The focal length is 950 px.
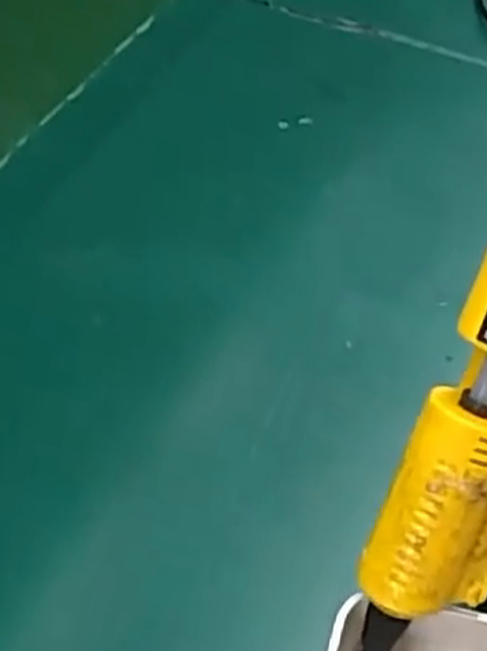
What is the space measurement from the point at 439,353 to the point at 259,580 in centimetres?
12.3

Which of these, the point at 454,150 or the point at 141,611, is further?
the point at 454,150

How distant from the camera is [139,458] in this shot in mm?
413

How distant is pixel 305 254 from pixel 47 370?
12.9 centimetres

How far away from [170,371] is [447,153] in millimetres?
185

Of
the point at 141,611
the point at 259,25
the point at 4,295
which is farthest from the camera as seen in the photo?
the point at 259,25

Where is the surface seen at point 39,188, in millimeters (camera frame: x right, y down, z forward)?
(-104, -70, 500)

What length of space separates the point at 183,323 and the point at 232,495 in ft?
0.27

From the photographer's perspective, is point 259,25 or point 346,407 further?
point 259,25

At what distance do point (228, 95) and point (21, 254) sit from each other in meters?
0.14

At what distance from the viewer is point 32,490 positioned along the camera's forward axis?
41.3 centimetres

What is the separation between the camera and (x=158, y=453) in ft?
1.35

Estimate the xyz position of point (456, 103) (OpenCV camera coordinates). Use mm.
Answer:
(116, -121, 507)

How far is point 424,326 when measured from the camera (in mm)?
422

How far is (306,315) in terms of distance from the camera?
432 millimetres

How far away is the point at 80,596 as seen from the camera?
397mm

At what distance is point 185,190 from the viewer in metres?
0.49

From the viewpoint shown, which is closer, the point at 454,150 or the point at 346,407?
the point at 346,407

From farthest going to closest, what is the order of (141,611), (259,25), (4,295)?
(259,25) → (4,295) → (141,611)

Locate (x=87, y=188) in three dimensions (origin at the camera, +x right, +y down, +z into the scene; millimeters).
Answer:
(-79, -70, 497)

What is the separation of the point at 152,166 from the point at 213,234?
5.7cm

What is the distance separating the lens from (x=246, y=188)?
0.49 metres

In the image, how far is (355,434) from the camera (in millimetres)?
403
